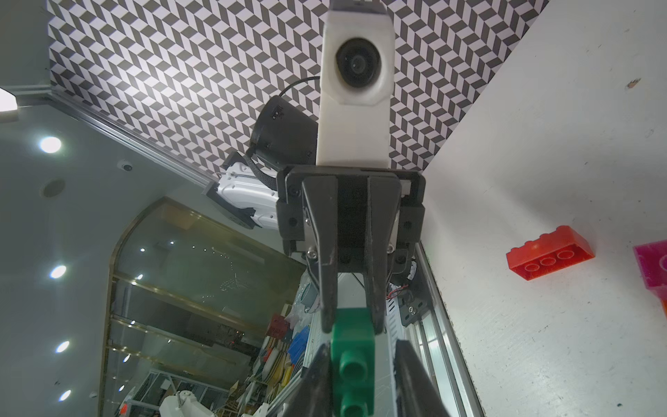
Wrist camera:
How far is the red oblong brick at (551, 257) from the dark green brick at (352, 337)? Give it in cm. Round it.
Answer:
24 cm
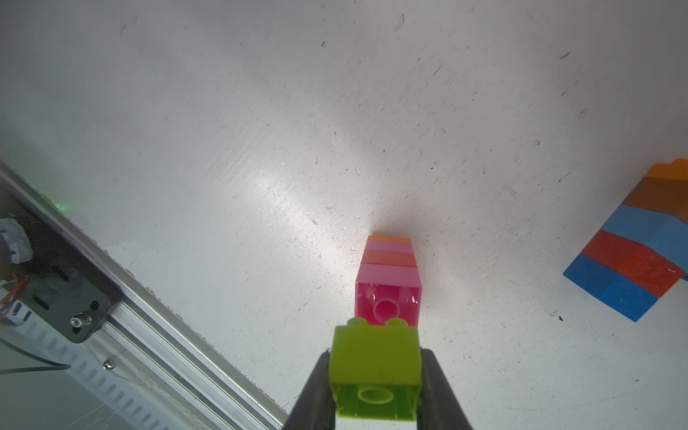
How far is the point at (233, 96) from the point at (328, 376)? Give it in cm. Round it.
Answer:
17 cm
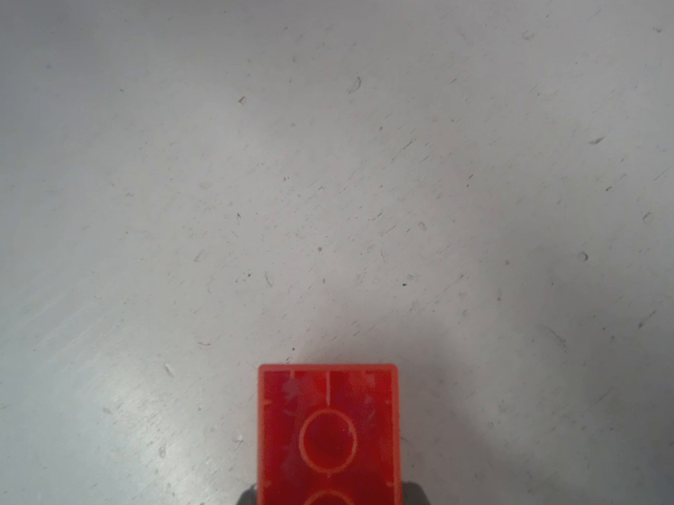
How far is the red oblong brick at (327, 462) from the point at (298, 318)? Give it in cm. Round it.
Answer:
6 cm
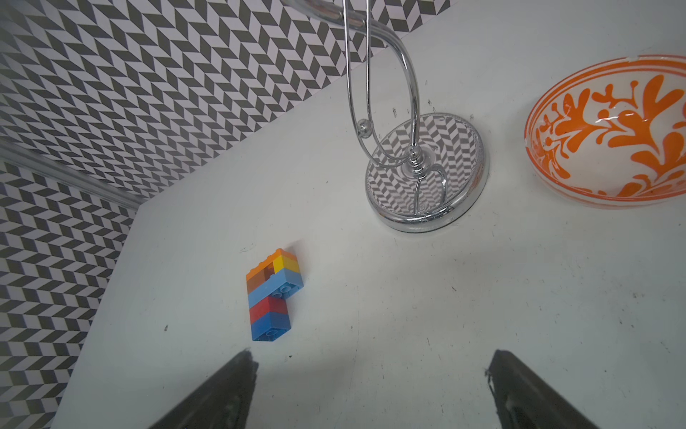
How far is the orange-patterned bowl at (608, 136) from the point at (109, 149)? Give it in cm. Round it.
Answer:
89 cm
